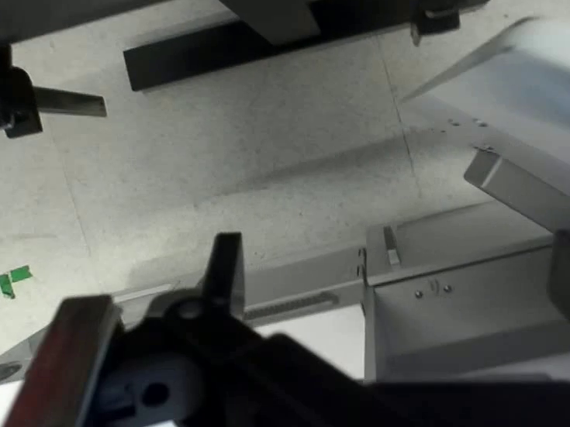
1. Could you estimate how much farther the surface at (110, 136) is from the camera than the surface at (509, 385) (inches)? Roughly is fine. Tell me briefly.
Approximately 38 inches.
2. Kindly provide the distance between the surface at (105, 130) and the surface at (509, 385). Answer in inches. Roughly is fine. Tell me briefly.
41 inches or so.
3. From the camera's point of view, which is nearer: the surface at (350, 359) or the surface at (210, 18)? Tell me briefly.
The surface at (350, 359) is in front.
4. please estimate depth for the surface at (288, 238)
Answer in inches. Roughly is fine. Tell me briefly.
The depth is 41 inches.
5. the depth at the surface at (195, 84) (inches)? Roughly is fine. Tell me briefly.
Roughly 40 inches.
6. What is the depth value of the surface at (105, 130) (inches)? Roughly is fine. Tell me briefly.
Maybe 41 inches.
